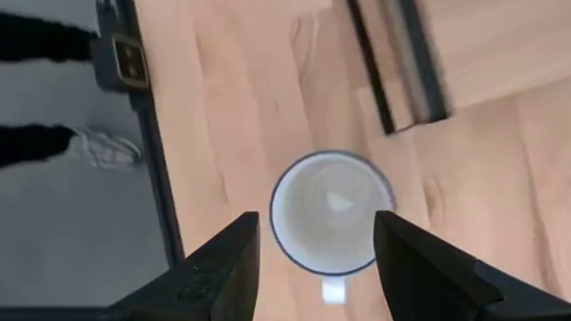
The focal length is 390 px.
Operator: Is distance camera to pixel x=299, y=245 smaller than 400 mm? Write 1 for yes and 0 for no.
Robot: 1
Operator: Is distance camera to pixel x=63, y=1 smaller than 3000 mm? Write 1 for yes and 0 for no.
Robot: 1
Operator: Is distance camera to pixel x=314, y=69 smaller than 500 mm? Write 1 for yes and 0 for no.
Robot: 1
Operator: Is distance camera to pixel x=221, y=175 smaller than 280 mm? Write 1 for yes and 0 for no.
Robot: 0
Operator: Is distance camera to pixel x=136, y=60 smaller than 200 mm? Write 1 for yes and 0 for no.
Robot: 0
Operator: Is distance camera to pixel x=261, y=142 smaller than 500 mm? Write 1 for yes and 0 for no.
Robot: 1
